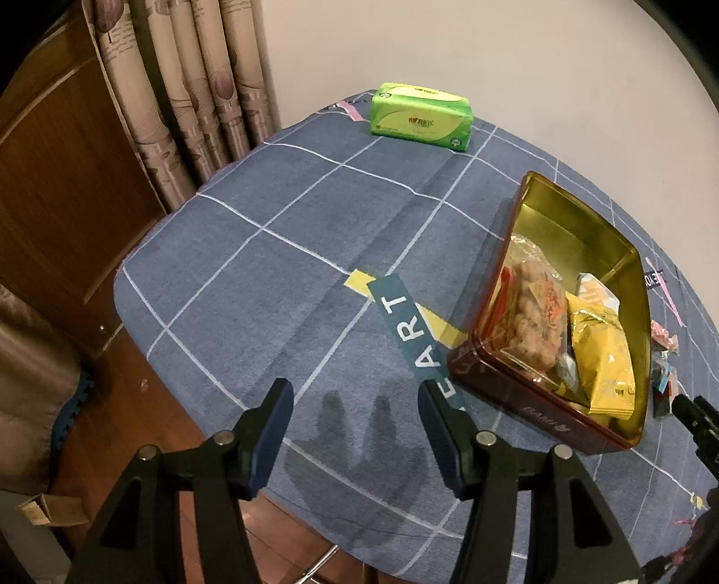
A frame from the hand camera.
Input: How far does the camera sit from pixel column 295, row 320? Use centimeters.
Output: Depth: 19.5 cm.
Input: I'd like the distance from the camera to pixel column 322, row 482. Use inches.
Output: Looks like 5.7 in.
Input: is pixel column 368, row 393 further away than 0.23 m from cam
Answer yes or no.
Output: no
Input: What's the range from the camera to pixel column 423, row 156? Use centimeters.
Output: Somewhere near 29.8 cm.
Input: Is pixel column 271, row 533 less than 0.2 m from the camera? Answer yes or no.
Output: no
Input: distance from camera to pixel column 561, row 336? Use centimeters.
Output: Depth: 13.4 cm.
